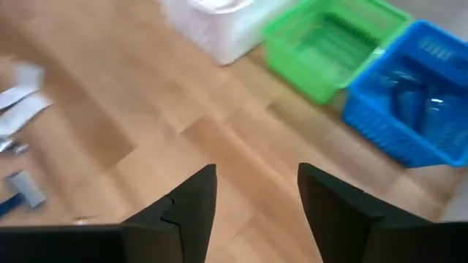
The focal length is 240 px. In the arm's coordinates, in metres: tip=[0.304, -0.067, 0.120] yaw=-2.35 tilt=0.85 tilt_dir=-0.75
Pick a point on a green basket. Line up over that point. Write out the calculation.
Green basket: pixel (330, 44)
Where the gripper would land: (254, 216)
Offset right in the picture ≈ 0.113 m
Offset up in the picture ≈ 0.227 m
Picture right, in the arm's axes = (cos(yaw), sin(yaw)) = (cos(-2.35), sin(-2.35)) = (-0.703, -0.711)
Picture up, in the arm's axes = (-sin(yaw), cos(yaw)) = (0.711, -0.703)
Move = offset right × picture right + offset up × picture up = 0.113 × (-0.703, -0.711) + 0.227 × (0.711, -0.703) = (0.082, -0.240) m
Goal = tip + move = (0.304, -0.067) + (0.082, -0.240) = (0.386, -0.307) m
Distance to move = √(0.082² + (-0.240)²) = 0.254 m
Already lined up (within 0.02 m)? 0.254 ≥ 0.02, so no
